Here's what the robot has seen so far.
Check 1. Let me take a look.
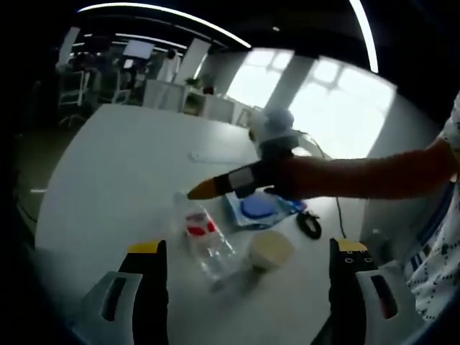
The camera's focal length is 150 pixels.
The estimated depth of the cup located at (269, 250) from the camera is 0.203 meters.
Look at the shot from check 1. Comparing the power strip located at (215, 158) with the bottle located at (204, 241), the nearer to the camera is the bottle.
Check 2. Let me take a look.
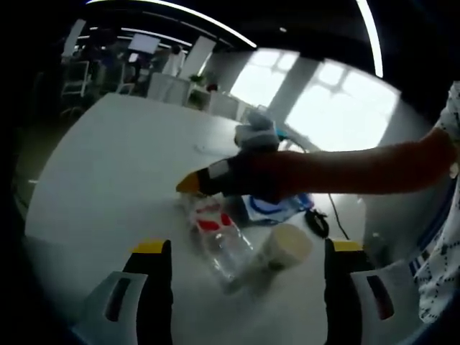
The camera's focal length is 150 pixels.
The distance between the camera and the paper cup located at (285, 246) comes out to 0.179 meters.
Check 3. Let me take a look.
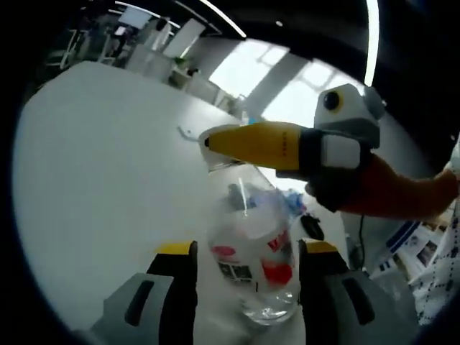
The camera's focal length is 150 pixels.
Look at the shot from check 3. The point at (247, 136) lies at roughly 0.075 meters from the camera.
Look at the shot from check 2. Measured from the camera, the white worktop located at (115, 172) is 0.218 meters away.
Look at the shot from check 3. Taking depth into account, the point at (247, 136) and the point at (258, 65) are 3.812 meters apart.
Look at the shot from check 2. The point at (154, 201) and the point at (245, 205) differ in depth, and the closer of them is the point at (154, 201).
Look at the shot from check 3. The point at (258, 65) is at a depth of 2.862 meters.
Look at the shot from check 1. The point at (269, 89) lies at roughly 3.061 meters from the camera.
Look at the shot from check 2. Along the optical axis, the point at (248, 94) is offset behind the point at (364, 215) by 2.664 meters.
